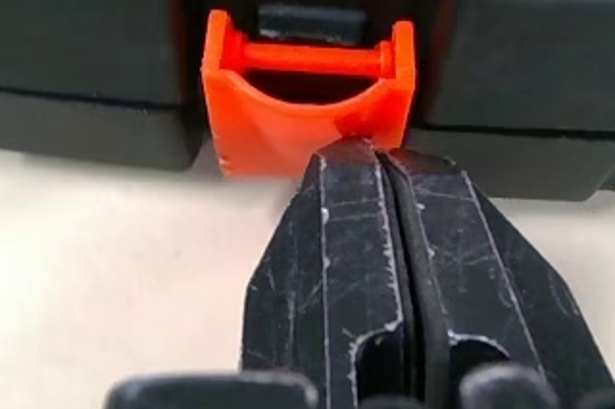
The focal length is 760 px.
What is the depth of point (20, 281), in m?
0.133
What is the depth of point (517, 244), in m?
0.074
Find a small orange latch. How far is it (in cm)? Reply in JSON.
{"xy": [264, 133], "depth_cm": 10.2}
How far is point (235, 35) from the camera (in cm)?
10.3
